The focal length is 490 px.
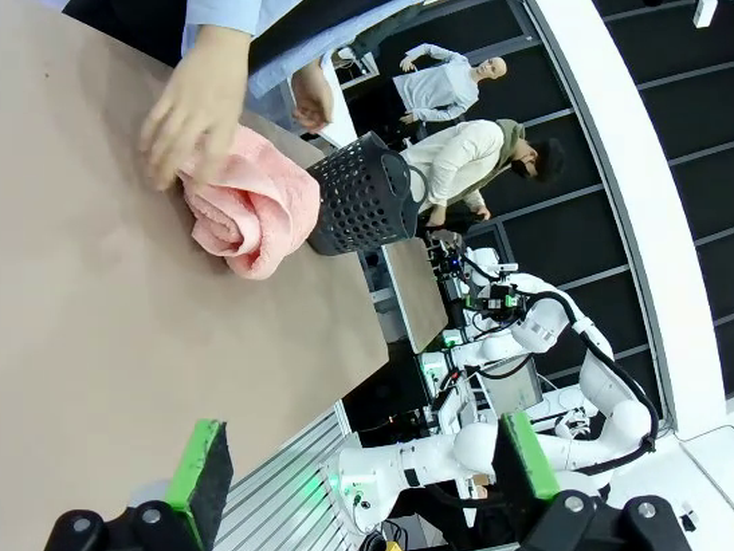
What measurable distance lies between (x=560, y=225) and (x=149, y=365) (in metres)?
4.980

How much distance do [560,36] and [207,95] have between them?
5.130m

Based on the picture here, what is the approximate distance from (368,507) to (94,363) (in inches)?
33.46

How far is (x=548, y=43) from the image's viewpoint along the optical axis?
4700 millimetres

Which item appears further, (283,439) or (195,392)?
(283,439)

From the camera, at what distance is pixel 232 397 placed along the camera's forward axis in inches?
22.86

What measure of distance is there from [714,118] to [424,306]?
404.3 centimetres

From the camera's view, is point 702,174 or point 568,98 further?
point 568,98

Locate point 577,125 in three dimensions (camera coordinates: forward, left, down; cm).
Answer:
(475.3, -226.4, -163.1)

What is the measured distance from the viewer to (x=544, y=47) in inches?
188.85

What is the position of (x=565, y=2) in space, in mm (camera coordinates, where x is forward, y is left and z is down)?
(4405, -2146, -2984)

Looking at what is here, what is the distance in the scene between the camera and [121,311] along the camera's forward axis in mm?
446

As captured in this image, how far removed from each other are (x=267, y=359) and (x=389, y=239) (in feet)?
1.296

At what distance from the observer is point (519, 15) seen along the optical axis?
4.800 meters

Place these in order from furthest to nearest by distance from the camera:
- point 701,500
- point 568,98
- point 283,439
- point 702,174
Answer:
point 568,98 → point 702,174 → point 701,500 → point 283,439

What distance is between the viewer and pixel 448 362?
221.8cm

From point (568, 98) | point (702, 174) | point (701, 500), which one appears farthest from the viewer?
point (568, 98)

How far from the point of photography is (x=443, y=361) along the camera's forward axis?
2230mm

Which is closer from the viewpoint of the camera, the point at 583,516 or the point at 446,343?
the point at 583,516

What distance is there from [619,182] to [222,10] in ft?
15.703

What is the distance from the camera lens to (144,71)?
0.591 m

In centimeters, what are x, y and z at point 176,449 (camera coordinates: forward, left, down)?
(45.3, 19.7, 17.8)

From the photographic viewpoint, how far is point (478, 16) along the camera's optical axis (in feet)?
16.174
